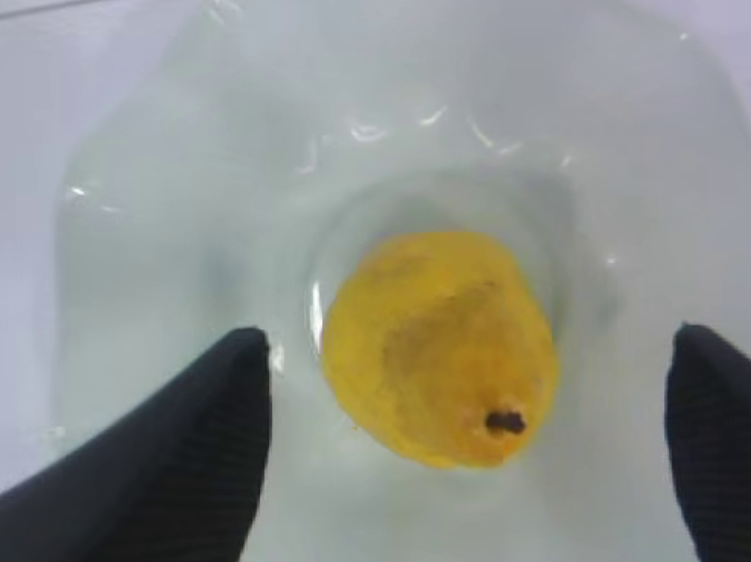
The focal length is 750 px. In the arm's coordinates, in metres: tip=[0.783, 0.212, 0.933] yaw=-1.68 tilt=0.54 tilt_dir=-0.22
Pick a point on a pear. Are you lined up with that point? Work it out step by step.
Pear: at (441, 344)
Where the gripper would land: (444, 354)
Error right in the image: about -0.001 m
Error up in the image: about 0.002 m
Image right, in the arm's axes = (cos(yaw), sin(yaw)) = (cos(-1.68), sin(-1.68)) = (-0.109, -0.994)
Image up, in the arm's axes = (-sin(yaw), cos(yaw)) = (0.994, -0.109)
Move = error right * image right + error up * image up = -0.001 * (-0.109, -0.994) + 0.002 * (0.994, -0.109) = (0.002, 0.001) m
Target = tip + move = (0.783, 0.212) + (0.002, 0.001) = (0.785, 0.213) m
Distance to move = sqrt(0.002^2 + 0.001^2) = 0.002 m
Lined up (within 0.02 m)? 0.002 < 0.02, so yes
